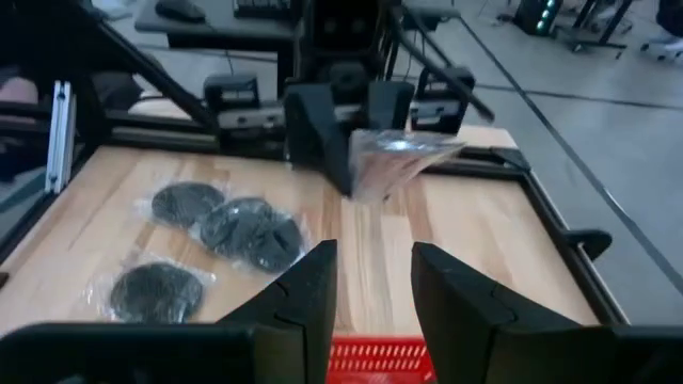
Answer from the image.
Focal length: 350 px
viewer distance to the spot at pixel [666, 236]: 74.8 in
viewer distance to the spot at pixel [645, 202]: 83.1 in
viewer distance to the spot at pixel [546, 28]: 170.2 in
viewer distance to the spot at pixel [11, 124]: 21.3 in
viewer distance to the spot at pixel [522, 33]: 169.4 in
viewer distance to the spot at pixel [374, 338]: 12.8 in
